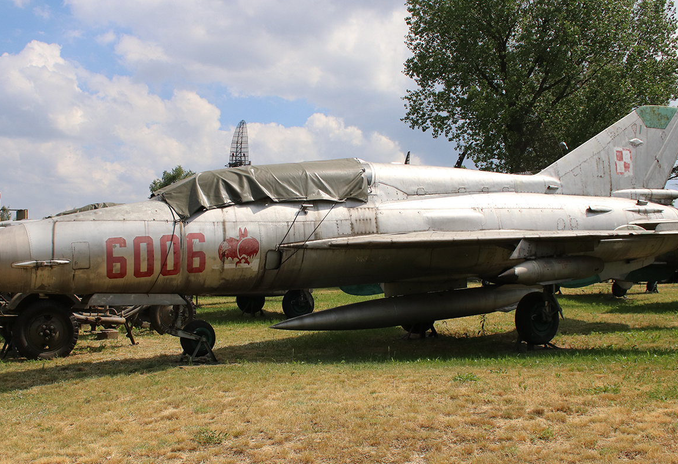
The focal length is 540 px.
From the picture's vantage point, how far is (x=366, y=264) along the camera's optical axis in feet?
31.3

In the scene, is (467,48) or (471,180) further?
(467,48)

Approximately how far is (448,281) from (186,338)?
5.13m

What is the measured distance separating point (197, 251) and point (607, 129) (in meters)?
9.97

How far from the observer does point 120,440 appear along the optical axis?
526 centimetres

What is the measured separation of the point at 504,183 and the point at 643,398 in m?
6.05

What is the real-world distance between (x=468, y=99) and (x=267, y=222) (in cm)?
2323

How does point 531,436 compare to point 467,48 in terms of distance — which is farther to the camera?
point 467,48

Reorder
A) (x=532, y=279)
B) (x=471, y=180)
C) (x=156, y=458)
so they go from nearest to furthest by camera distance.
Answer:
(x=156, y=458)
(x=532, y=279)
(x=471, y=180)

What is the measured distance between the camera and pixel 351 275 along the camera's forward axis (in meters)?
9.65

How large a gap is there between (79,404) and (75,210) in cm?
465

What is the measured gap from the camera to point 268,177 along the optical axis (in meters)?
9.21

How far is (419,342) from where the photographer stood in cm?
1124

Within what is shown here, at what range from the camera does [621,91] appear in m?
25.9

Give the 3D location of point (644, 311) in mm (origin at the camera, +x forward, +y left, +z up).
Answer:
(15260, -8342, -2204)

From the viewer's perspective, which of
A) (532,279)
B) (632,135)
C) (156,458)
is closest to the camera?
(156,458)

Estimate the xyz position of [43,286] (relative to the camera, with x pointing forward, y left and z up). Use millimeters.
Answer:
(7508, 4232, -780)

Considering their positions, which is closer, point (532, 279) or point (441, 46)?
point (532, 279)

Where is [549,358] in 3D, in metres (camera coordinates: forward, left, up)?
(8.69, -3.31, -2.01)

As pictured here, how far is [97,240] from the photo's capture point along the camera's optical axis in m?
7.73

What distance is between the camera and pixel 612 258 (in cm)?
1054

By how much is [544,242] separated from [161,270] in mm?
6547

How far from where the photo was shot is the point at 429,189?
10.6 m
